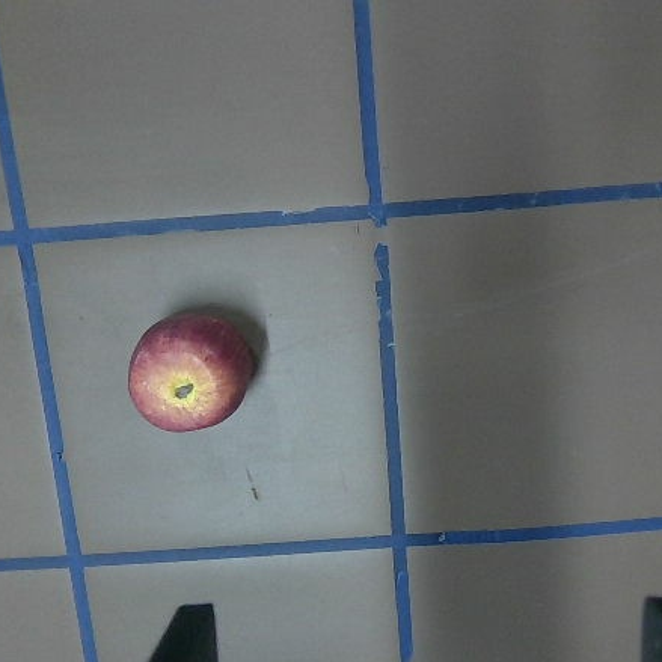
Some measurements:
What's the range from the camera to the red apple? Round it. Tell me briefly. Somewhere near 42 cm.
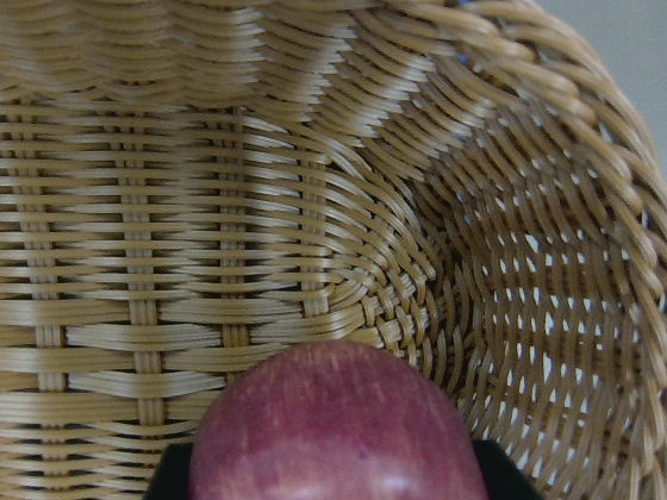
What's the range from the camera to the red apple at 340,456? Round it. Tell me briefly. Somewhere near 12 cm.
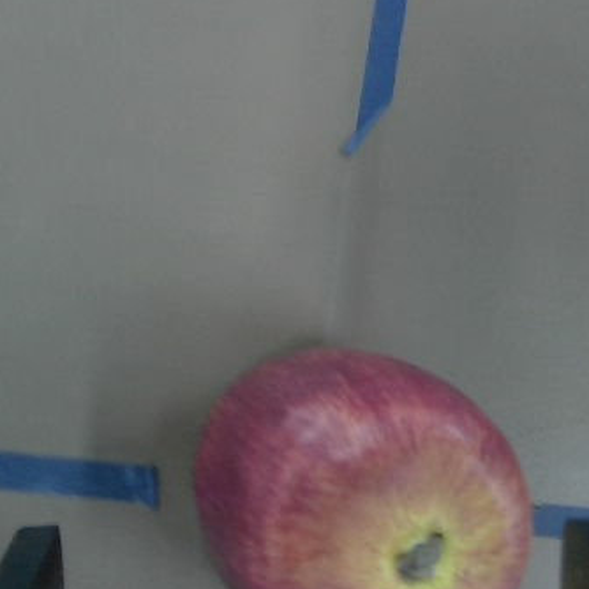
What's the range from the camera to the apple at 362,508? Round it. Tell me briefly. Somewhere near 17 cm.
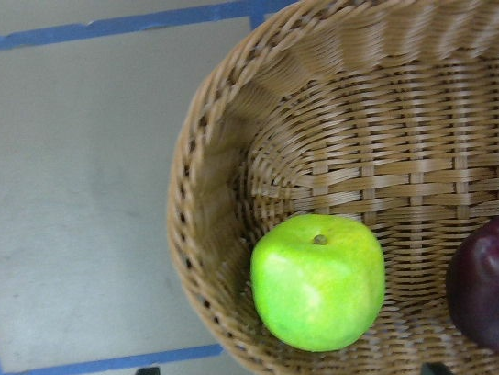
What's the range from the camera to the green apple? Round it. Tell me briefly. Somewhere near 24 cm.
